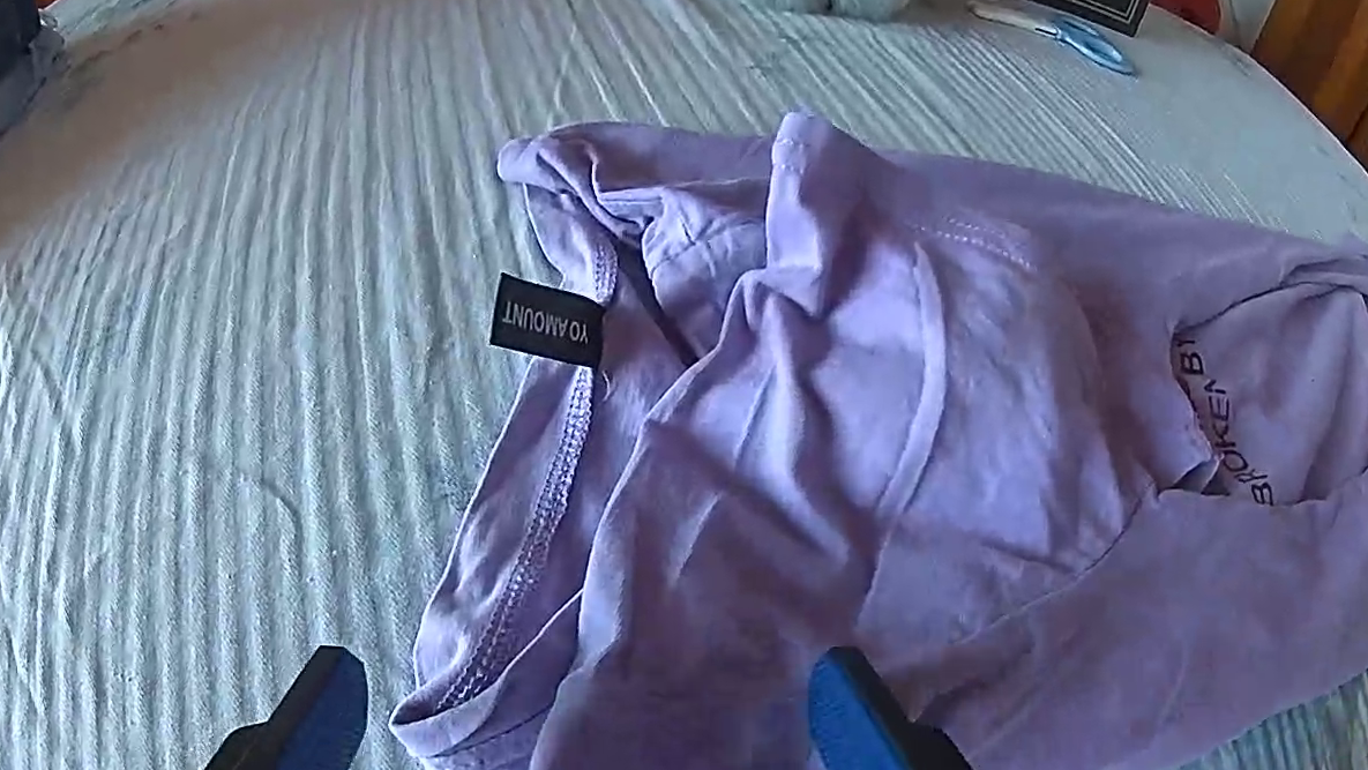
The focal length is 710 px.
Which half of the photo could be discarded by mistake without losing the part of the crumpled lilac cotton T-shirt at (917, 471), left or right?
Left
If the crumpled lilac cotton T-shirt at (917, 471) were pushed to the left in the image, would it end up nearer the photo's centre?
Yes
